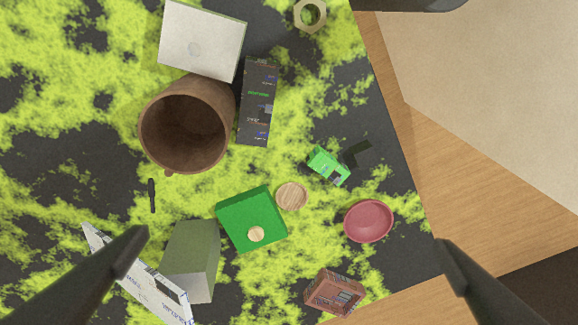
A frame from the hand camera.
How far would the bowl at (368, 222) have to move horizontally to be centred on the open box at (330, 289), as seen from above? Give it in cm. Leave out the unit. 16.6
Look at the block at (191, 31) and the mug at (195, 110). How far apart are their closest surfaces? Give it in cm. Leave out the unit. 0.7
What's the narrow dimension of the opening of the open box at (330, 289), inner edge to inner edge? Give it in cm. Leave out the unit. 5.3
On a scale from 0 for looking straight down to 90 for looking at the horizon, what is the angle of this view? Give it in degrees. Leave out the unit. 25
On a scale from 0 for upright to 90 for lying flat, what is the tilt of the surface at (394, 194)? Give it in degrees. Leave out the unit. 90
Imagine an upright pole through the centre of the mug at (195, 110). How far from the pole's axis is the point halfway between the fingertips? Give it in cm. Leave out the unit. 10.5
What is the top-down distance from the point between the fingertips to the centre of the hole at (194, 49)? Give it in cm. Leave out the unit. 8.7
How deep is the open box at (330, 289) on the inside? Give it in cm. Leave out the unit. 1.9
